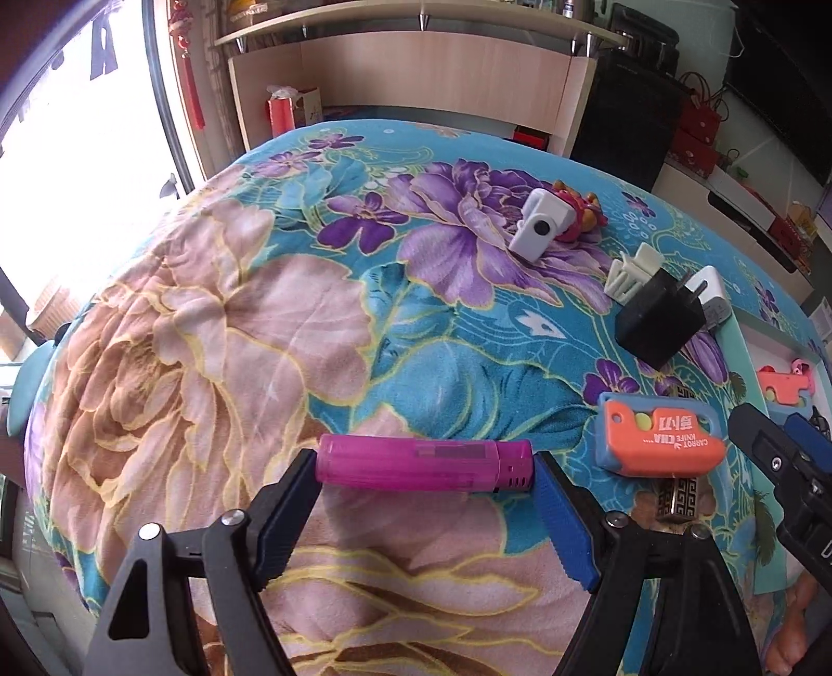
Distance, the pink lighter near [382, 463] to the floral cloth near [339, 282]?
I get 4.6 inches.

What would you say the width of the pink lighter near [382, 463] is?
0.7 inches or so.

nearer the camera? the floral cloth near [339, 282] or the pink lighter near [382, 463]
the pink lighter

